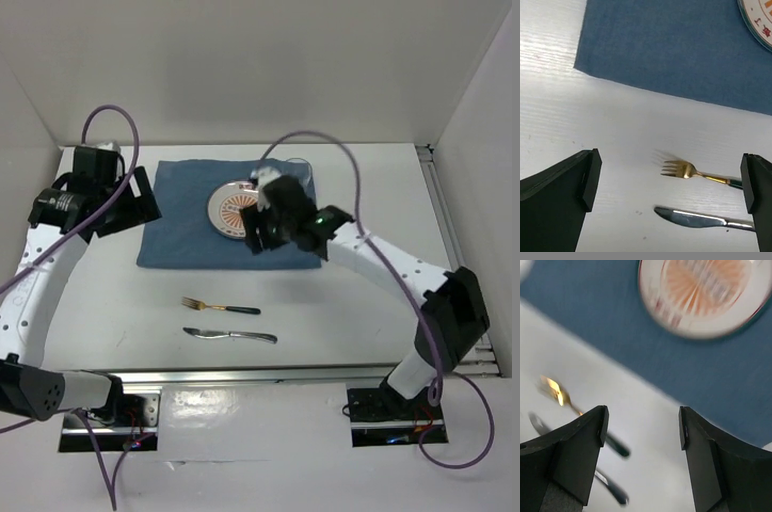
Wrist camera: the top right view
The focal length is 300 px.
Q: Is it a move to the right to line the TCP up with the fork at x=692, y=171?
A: Yes.
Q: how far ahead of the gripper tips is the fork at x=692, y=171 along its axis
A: About 13.8cm.
